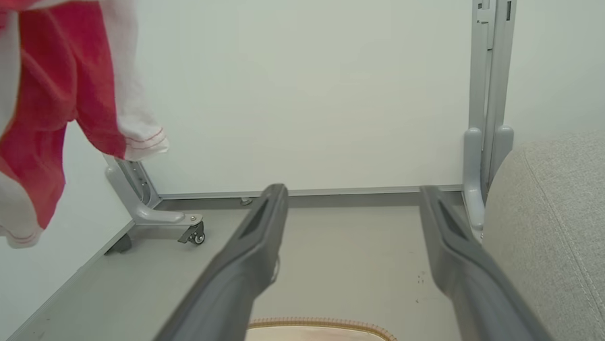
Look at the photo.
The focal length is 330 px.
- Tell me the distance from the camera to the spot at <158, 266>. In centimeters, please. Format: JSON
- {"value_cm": 94.0}
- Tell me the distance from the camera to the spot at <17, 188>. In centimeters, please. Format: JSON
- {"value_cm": 17.7}
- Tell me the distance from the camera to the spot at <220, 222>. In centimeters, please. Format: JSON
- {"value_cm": 104.7}
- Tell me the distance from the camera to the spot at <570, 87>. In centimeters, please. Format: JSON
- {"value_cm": 62.5}
